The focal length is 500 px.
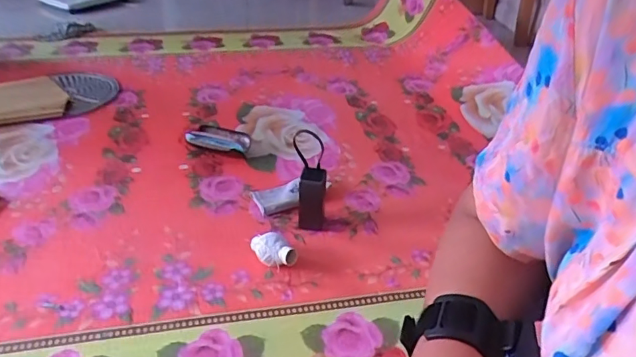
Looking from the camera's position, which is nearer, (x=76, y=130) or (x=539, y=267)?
(x=539, y=267)

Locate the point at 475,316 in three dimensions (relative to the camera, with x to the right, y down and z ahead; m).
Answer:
(0.097, 0.085, 0.308)

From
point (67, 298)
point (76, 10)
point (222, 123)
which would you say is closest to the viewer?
point (67, 298)

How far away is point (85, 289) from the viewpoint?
34.64 inches

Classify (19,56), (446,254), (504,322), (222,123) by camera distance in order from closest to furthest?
(504,322)
(446,254)
(222,123)
(19,56)

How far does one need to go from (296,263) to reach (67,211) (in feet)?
1.683

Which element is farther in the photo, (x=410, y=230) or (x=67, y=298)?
(x=410, y=230)

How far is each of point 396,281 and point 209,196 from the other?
44.7 cm

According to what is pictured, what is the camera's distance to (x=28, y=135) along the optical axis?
4.125 feet

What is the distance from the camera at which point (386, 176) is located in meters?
1.209

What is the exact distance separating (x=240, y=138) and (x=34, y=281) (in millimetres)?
542

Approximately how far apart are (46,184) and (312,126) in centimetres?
64.8

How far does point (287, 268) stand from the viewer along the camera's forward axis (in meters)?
0.922

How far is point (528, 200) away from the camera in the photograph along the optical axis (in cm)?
30.0

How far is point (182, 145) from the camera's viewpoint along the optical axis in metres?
1.238

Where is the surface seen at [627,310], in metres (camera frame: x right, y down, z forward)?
(0.132, 0.056, 0.212)

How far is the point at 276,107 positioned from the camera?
1436 mm

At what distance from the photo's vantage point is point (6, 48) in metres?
1.649

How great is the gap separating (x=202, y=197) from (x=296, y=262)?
11.58 inches

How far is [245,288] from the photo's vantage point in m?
0.899

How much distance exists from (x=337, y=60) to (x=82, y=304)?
3.630 feet

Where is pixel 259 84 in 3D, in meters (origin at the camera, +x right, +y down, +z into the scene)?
(-0.178, -0.288, 1.528)

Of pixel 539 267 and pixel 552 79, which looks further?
pixel 539 267
